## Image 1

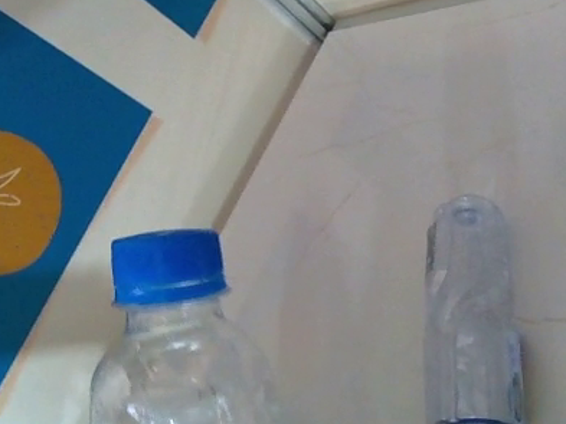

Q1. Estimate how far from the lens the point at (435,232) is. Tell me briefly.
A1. 38 cm, roughly.

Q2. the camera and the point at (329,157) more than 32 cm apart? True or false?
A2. true

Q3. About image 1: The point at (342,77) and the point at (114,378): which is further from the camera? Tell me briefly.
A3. The more distant is the point at (342,77).

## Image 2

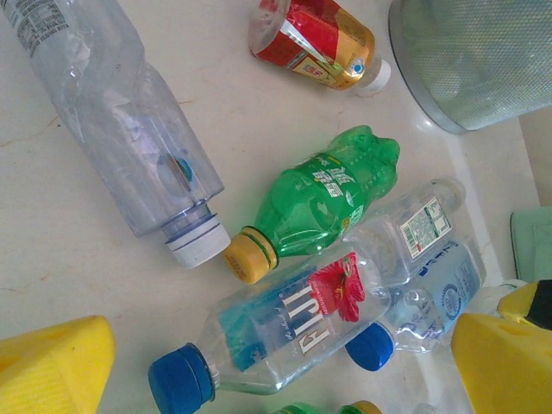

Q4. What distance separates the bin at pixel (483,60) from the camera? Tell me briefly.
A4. The bin at pixel (483,60) sits about 35 cm away.

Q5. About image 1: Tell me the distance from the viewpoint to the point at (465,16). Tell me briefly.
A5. Depth: 56 cm.

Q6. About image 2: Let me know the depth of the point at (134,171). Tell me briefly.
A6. The depth is 16 cm.

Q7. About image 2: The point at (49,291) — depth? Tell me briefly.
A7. It's 17 cm away.

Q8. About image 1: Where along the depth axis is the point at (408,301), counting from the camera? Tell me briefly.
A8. It's about 43 cm away.

